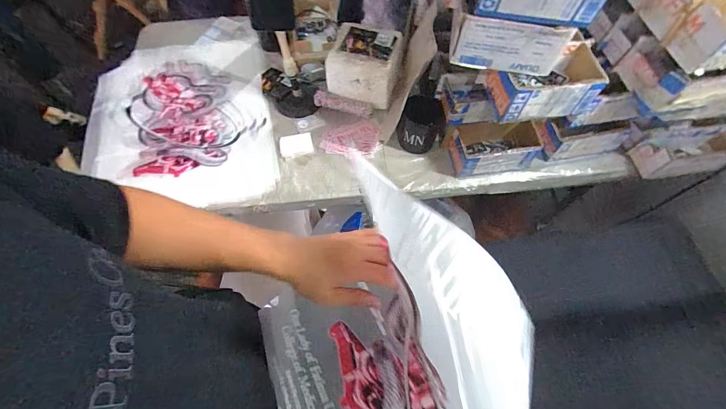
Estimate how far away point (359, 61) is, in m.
0.701
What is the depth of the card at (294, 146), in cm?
74.6
